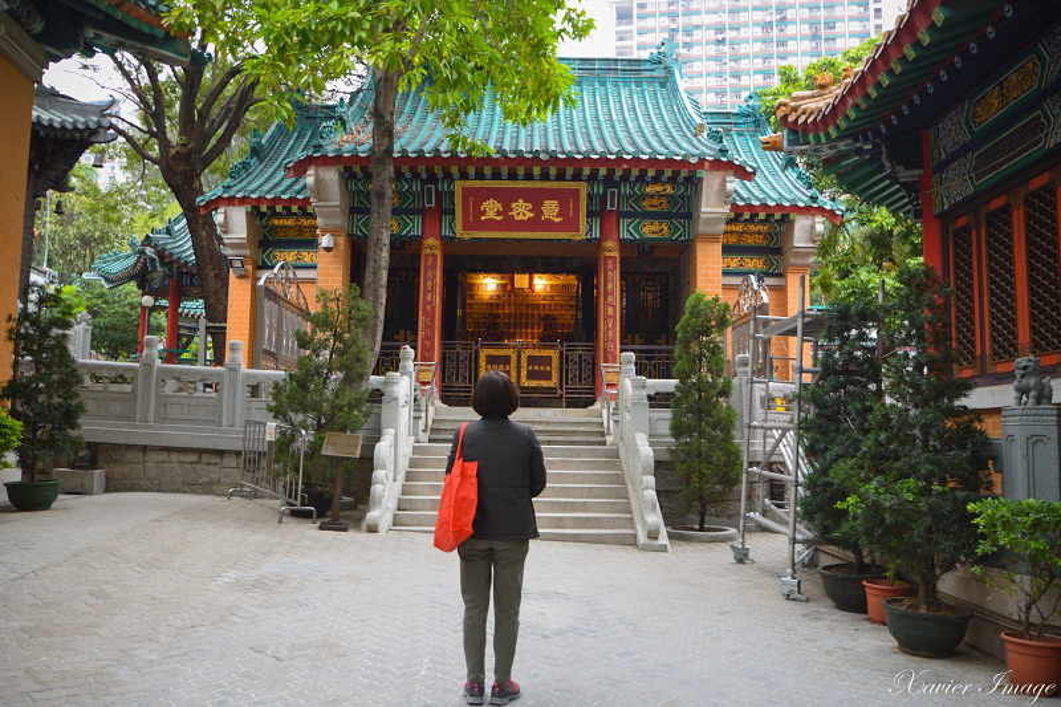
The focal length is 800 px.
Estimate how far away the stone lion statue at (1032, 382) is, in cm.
473.0
